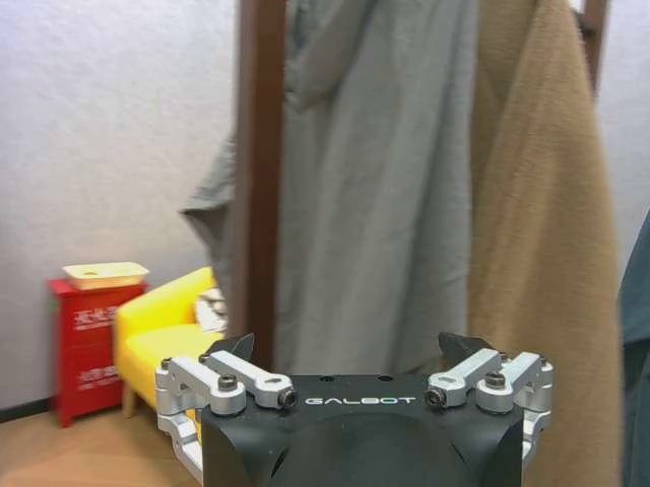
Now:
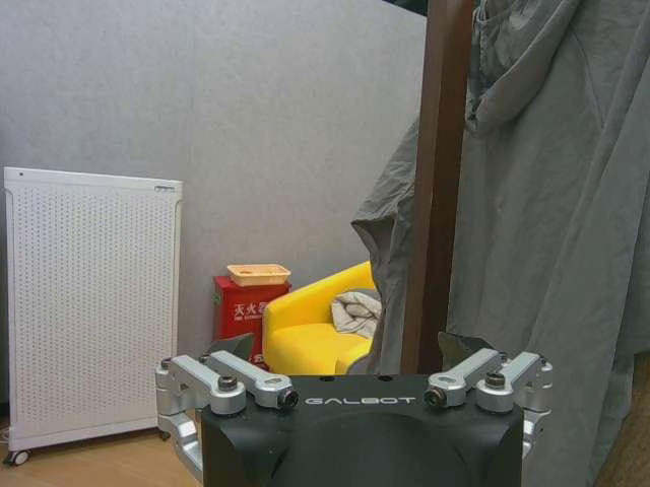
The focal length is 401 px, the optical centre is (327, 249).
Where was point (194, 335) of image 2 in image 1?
[23, 352]
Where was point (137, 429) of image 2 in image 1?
out of view
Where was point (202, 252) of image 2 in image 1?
[30, 251]
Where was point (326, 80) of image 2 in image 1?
[182, 57]
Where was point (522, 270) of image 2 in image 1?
[339, 264]
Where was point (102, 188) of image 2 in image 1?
out of view
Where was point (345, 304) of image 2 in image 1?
[211, 302]
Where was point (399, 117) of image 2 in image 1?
hidden
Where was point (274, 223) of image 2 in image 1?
[125, 216]
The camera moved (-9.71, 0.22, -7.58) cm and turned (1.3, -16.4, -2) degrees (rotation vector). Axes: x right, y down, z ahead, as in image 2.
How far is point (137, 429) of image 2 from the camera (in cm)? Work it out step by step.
In image 1: out of view, so can't triangulate
Depth ≈ 172.2 cm
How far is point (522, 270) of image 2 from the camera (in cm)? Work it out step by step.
In image 1: (339, 264)
Lens distortion: small
Corrected for the turn = (339, 264) rotated by (-1.3, 16.4, 2) degrees = (457, 277)
Disparity in x = 457 − 522 = -65 px
Pixels from centre = 457 − 327 = 130 px
Depth = (focal length × move right − pixels from centre × move ahead) ÷ disparity = (401 × (-9.71) − 130 × (-7.58)) ÷ (-65) = (-3893.71 − (-985.4)) ÷ (-65) = -2908.31 ÷ (-65) = 44.7 cm
